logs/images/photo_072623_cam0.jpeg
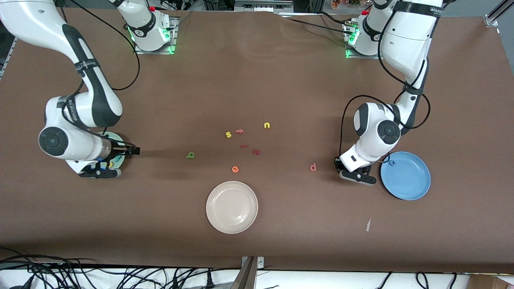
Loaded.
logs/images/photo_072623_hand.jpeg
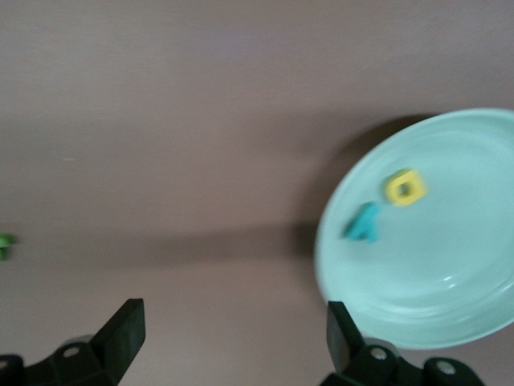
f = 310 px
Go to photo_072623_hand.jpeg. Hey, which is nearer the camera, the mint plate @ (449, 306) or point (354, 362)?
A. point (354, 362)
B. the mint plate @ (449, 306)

A

